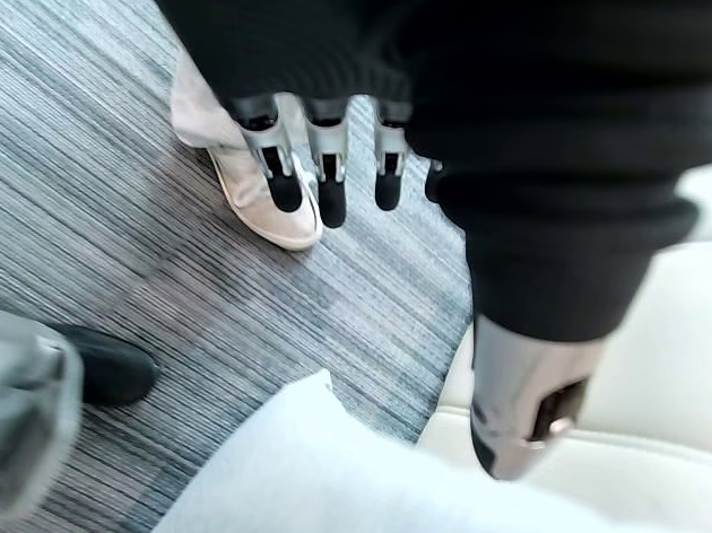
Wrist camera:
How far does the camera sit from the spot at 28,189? 15.8 in
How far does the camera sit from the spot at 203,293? 17.7 in
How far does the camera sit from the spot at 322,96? 2.9 in
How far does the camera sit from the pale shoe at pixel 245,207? 18.2 in
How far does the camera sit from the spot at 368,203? 23.1 in
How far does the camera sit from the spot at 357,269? 21.7 in
